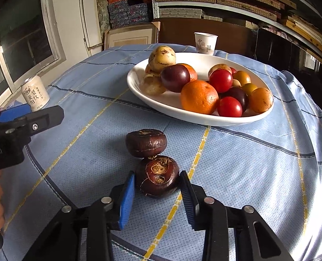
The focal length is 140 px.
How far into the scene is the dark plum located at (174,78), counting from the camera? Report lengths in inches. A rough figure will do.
It's about 6 inches away.
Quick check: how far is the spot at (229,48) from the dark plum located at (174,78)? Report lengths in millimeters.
Just about 1132 millimeters.
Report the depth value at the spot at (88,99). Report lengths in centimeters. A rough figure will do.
Somewhere near 24 centimeters.
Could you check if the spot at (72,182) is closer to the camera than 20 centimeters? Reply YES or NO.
YES.
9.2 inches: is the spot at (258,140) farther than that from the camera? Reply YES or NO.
NO.
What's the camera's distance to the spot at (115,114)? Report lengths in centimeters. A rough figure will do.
Its depth is about 20 centimeters.
